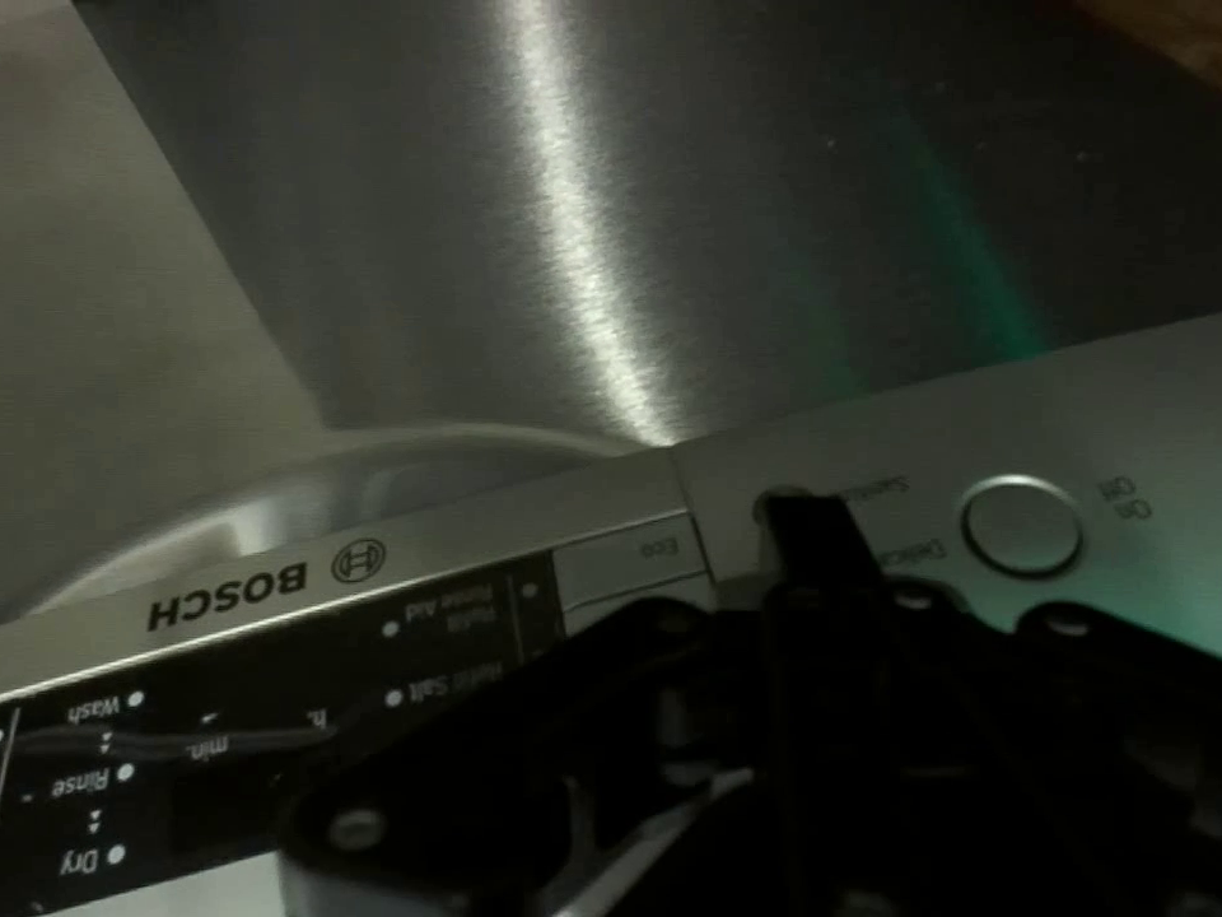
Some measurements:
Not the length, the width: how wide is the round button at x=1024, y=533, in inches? 0.8
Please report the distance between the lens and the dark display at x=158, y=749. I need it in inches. 6.9
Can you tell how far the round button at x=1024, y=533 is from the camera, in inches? 6.7
